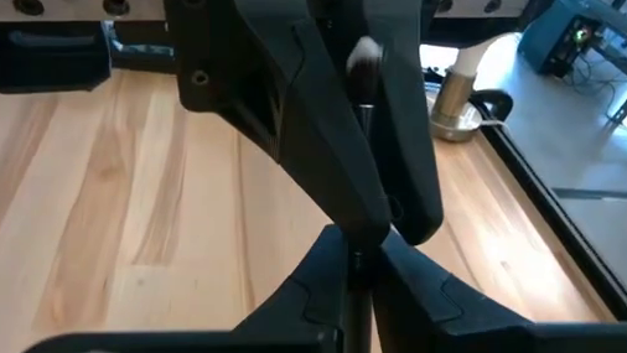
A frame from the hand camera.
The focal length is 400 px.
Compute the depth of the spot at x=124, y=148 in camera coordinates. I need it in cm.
About 39.8 centimeters.

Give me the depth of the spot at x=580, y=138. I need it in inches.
Around 95.0 inches.

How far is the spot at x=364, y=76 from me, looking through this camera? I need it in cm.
8.2 centimeters or so.

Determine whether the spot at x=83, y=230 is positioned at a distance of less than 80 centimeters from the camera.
yes

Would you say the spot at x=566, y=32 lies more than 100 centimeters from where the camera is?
yes

